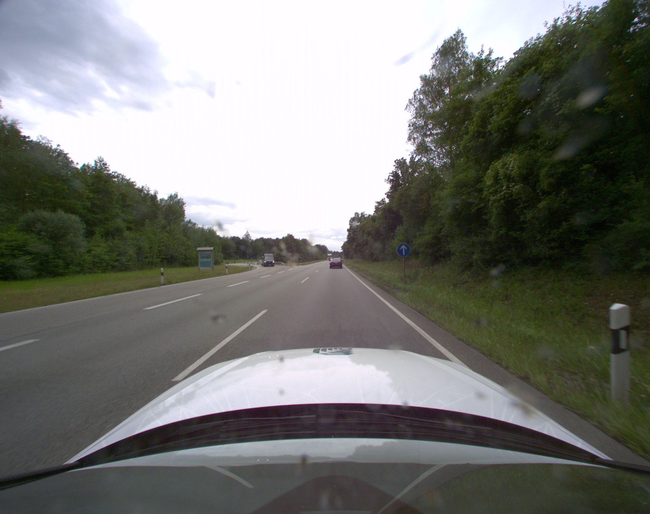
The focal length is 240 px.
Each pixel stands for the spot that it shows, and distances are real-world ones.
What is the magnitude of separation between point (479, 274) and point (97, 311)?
1391 cm

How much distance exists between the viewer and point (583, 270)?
6819mm

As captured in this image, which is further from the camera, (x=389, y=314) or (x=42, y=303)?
(x=42, y=303)

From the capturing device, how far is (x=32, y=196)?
31458mm

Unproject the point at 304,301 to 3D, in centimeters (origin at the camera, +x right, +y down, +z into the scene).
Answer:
(-84, 155, 826)

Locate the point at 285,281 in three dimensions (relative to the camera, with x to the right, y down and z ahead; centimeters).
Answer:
(-279, 162, 1544)

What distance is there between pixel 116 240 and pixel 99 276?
31.7 ft

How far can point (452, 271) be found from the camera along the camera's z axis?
13.3 metres

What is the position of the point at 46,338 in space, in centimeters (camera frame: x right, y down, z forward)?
(-554, 160, 476)

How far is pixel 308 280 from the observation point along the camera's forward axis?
15773 millimetres

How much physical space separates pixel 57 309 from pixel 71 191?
1237 inches

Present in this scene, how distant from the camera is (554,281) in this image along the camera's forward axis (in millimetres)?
7239

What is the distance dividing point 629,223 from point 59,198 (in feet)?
150

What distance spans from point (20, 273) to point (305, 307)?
26.9 meters

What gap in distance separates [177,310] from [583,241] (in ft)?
39.2

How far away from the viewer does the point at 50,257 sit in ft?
71.8

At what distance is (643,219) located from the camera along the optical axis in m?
5.59

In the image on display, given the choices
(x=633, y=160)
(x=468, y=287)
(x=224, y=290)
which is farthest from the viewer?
(x=224, y=290)

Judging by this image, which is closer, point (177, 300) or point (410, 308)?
point (410, 308)

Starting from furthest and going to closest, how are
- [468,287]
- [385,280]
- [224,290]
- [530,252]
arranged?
[385,280] > [224,290] > [468,287] > [530,252]

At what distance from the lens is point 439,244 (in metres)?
16.6

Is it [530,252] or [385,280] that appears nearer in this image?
[530,252]

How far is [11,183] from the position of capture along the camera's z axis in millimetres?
28771
